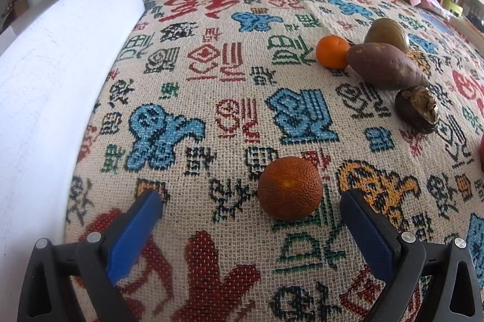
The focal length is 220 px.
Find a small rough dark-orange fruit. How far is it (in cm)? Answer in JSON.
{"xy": [289, 189], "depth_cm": 9.3}
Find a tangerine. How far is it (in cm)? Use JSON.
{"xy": [332, 49], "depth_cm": 16.4}
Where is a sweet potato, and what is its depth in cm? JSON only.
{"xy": [382, 64], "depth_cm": 13.8}
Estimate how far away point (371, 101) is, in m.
0.155
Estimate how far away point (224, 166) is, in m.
0.125
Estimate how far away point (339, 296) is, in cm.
7.8
